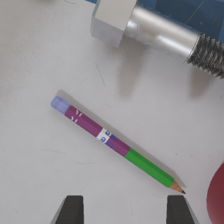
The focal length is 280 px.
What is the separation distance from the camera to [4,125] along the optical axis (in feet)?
0.636

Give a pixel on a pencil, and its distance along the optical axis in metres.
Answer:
(114, 143), 0.184 metres

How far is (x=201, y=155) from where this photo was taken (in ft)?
0.625

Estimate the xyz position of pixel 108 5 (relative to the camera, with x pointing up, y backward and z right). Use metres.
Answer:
(0.054, -0.146, -0.001)

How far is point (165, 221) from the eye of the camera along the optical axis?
202 millimetres

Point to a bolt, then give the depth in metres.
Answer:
(176,39), 0.153 metres

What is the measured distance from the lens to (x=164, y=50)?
0.523 feet

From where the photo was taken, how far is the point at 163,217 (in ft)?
0.659

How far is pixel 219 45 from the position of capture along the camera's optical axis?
0.157 meters

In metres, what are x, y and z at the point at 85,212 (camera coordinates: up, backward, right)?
(-0.073, -0.203, -0.019)

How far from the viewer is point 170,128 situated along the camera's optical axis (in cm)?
18.8

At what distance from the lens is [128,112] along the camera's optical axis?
0.616ft
